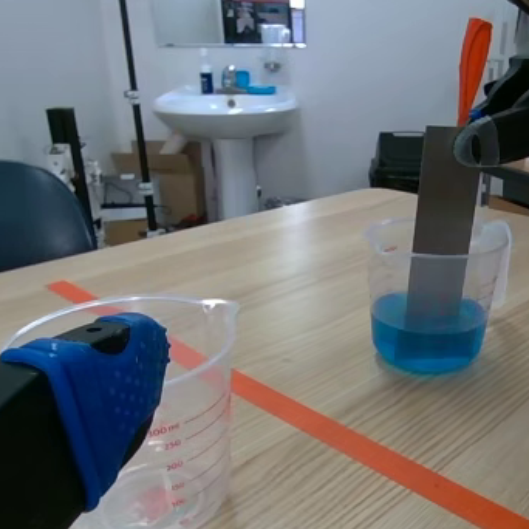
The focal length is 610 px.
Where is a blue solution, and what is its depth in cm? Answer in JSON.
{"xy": [415, 344], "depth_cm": 38.8}
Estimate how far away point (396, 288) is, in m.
0.372
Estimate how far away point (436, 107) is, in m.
2.522
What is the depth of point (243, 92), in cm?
247.1
